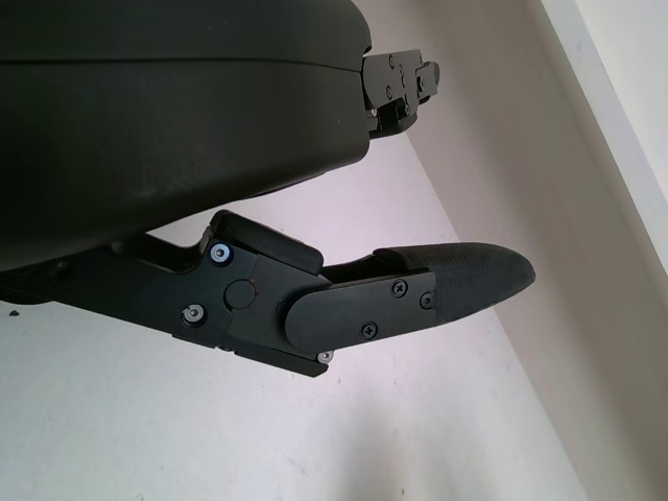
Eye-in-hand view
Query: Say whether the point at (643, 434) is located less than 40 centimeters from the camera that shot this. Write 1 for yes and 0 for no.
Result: 0
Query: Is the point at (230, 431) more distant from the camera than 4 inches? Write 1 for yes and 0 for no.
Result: 1
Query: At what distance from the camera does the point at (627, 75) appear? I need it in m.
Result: 0.568 meters
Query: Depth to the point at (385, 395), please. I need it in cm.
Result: 26.3 centimeters
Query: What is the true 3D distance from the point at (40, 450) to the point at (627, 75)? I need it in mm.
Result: 734 millimeters
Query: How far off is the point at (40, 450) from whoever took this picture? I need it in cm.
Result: 11.6 centimeters
